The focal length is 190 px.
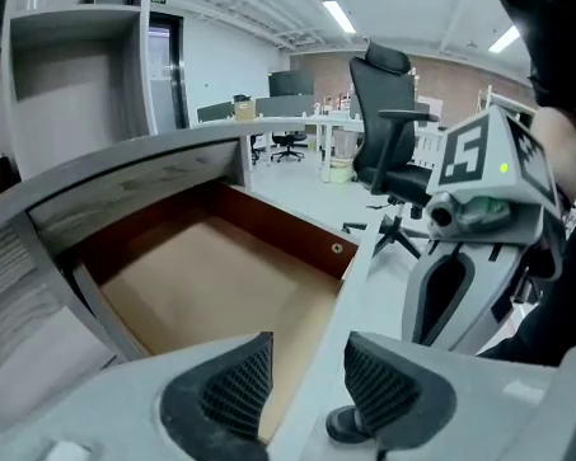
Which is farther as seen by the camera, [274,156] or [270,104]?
[274,156]

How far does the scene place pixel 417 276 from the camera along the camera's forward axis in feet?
0.476

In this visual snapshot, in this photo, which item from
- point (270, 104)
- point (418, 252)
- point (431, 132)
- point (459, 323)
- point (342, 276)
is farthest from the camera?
point (270, 104)

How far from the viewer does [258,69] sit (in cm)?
363.0

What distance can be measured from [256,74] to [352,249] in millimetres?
4978

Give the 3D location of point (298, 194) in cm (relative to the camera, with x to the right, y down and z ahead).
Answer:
(10.7, -39.2, 208.7)

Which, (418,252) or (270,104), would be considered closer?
(418,252)

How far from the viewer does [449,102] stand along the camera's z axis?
2976mm

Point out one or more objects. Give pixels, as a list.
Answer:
- panel (328, 313)
- dark knob (347, 424)

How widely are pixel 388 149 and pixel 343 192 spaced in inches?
55.76

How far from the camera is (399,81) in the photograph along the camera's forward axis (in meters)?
0.872

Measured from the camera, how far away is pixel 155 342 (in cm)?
12.4

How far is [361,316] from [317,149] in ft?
13.370

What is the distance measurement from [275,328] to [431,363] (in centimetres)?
11.4

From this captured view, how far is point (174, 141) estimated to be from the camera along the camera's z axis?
0.114 m

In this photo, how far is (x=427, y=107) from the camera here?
4.630 feet

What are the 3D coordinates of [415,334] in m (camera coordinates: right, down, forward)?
(0.088, 0.074, 0.107)

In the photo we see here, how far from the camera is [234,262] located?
174 millimetres
